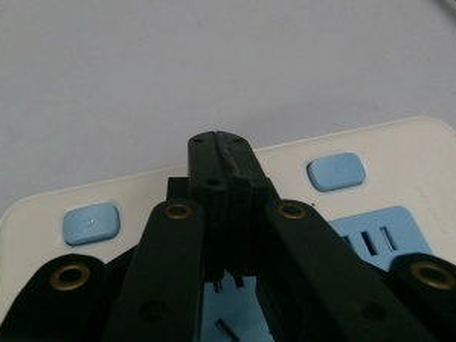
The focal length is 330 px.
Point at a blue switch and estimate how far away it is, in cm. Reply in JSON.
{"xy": [334, 171], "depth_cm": 11.1}
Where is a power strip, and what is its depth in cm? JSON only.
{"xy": [401, 174], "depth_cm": 11.1}
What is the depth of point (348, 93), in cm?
16.4
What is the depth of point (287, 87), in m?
0.17
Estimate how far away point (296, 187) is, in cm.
11.1
